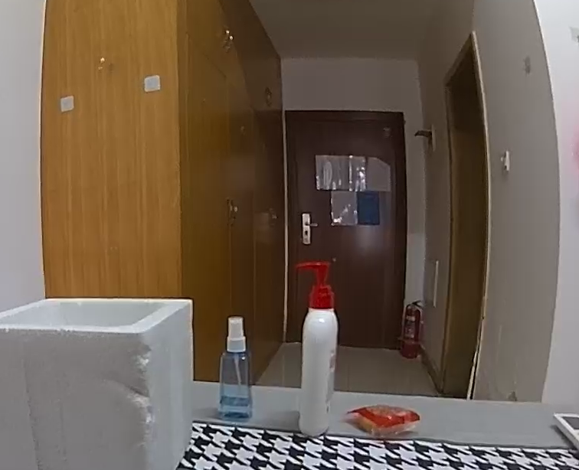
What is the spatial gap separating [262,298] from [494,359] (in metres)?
1.667

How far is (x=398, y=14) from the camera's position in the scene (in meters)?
3.062

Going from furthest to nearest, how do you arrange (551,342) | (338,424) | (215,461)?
(551,342) > (338,424) > (215,461)

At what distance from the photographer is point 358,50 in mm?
3866

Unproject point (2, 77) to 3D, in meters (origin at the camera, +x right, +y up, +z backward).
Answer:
(-0.978, 0.642, -1.424)

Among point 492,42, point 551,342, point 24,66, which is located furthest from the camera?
point 492,42

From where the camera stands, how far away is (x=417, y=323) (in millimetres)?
3773

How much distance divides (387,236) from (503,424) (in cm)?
348.1

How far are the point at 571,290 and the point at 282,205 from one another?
9.610ft

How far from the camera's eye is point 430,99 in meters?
3.504

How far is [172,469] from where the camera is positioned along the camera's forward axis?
39.0 centimetres

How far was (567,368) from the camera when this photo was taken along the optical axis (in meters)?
1.312

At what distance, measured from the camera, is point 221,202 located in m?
2.140

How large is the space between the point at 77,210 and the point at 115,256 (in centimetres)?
23.7

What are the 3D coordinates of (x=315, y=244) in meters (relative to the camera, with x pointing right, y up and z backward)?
(0.220, -0.078, -4.061)

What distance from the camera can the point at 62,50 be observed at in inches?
64.81

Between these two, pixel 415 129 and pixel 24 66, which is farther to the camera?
pixel 415 129

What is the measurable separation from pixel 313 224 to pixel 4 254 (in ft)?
9.496

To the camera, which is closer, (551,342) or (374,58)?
(551,342)

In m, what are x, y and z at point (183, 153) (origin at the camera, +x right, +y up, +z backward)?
(-0.364, 0.299, -1.641)

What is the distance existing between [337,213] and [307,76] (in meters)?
1.260

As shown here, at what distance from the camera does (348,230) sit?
4031 mm

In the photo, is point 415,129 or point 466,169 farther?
point 415,129
